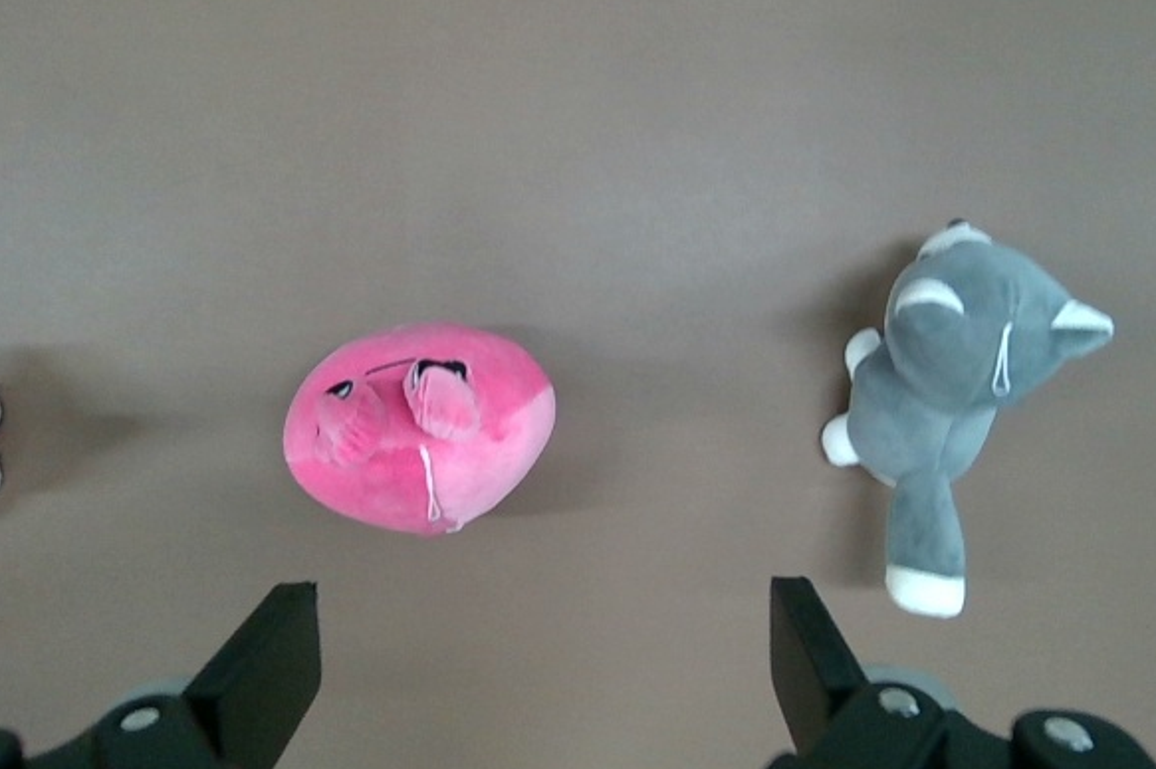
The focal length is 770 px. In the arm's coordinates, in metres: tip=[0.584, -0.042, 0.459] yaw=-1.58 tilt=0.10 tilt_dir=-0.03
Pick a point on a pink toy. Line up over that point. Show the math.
Pink toy: pixel (421, 421)
Going straight down, the gripper lands at: (576, 377)
Error right in the image ≈ -0.088 m
Error up in the image ≈ -0.007 m
Image right, in the arm's axes = (cos(yaw), sin(yaw)) = (cos(-1.58), sin(-1.58)) = (-0.009, -1.000)
Image up, in the arm's axes = (-sin(yaw), cos(yaw)) = (1.000, -0.009)
Move = error right · image right + error up · image up = -0.088 · (-0.009, -1.000) + (-0.007) · (1.000, -0.009) = (-0.006, 0.088) m
New position = tip + move = (0.584, -0.042) + (-0.006, 0.088) = (0.578, 0.046) m
Distance to move = √((-0.006)² + 0.088²) = 0.088 m
Lined up before moving (within 0.02 m)? 0.088 ≥ 0.02, so no
